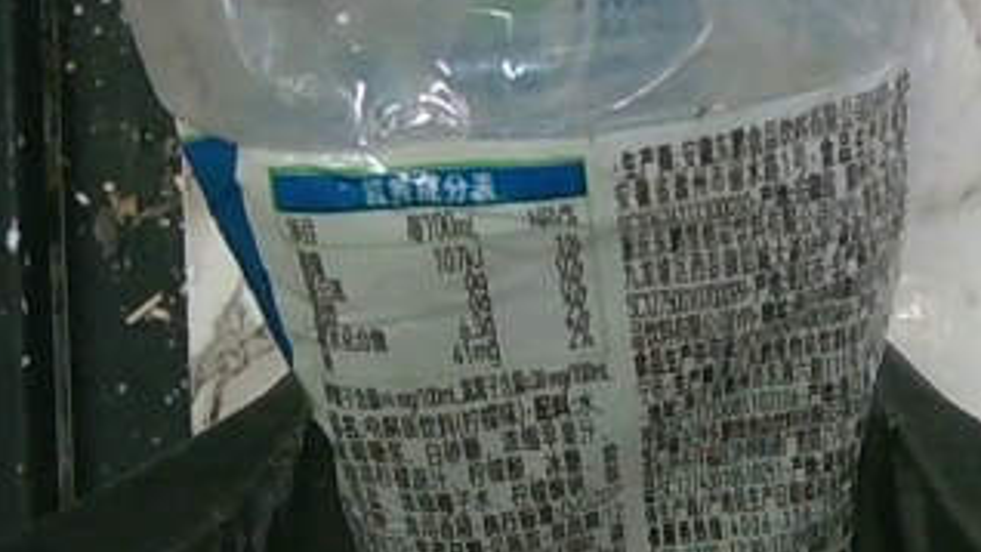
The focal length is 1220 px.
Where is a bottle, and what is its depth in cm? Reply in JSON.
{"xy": [529, 4], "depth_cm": 8.0}
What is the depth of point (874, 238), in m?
0.095
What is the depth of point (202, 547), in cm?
7.5
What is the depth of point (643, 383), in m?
0.089
